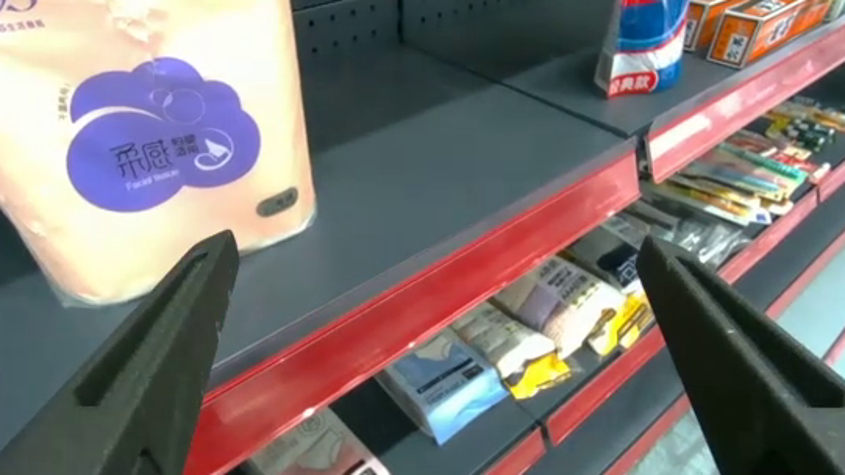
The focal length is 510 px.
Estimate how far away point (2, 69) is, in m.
0.198
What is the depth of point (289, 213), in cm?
30.6
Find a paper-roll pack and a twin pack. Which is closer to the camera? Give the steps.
Paper-roll pack: pixel (110, 91), depth ≈ 21.8 cm
Twin pack: pixel (439, 382), depth ≈ 67.8 cm
Depths: 21.8 < 67.8
Answer: paper-roll pack
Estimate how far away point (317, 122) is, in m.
0.436
